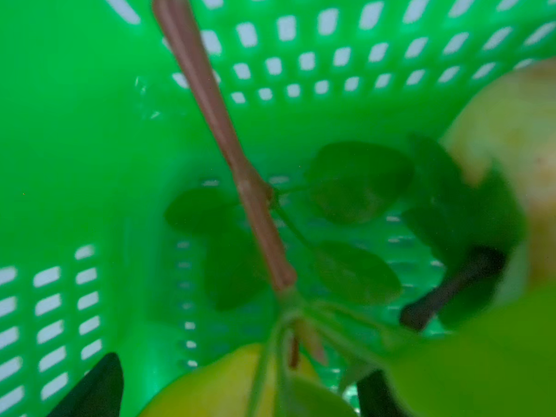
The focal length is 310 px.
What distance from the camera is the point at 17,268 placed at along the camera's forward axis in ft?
0.236

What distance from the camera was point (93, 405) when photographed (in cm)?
7.4

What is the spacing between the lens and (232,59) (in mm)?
82

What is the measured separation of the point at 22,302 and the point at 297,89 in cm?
9.1

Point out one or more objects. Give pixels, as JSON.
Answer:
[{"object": "leafy twig", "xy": [215, 128]}]

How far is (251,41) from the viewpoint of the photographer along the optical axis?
78 mm

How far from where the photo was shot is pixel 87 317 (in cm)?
9.2

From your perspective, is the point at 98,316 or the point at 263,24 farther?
the point at 98,316

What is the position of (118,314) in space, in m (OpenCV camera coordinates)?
(-0.054, 0.033, 0.102)

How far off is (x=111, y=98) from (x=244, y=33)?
0.038m

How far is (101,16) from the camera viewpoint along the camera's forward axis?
6.4 centimetres

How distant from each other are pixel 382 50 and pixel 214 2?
0.147ft

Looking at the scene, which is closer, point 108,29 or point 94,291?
point 108,29

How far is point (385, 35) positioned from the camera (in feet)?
0.263

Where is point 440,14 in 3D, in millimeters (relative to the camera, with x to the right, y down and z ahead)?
(38, -43, 77)

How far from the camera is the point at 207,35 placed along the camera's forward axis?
75mm
